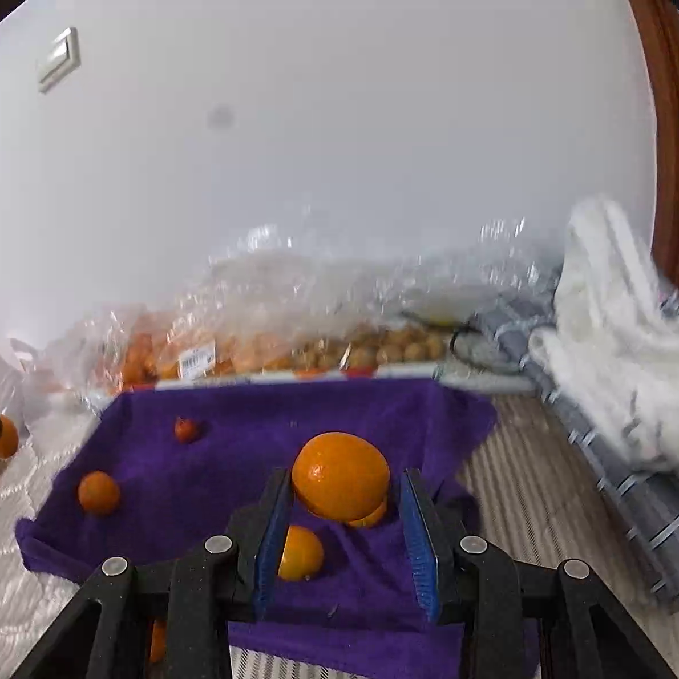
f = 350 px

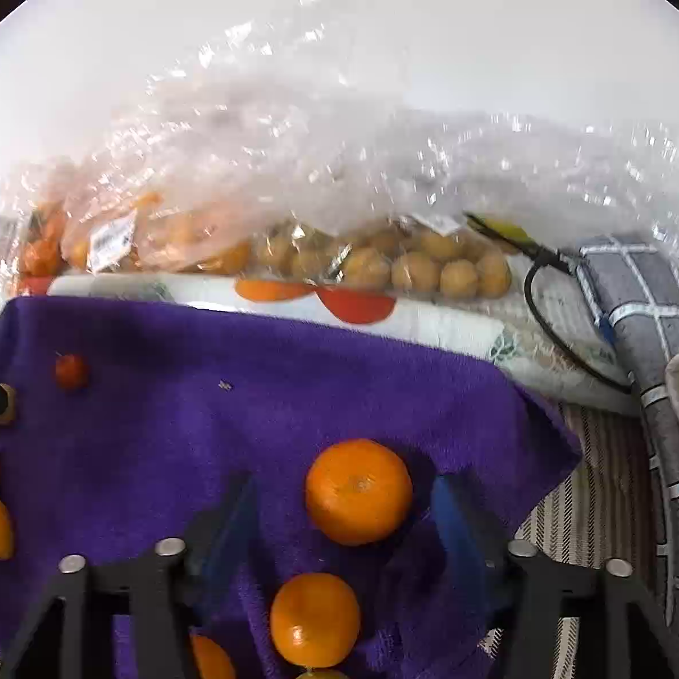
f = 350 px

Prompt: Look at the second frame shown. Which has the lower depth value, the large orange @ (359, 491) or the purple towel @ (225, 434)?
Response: The large orange.

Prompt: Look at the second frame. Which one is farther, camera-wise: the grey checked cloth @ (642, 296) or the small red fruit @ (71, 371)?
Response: The small red fruit.

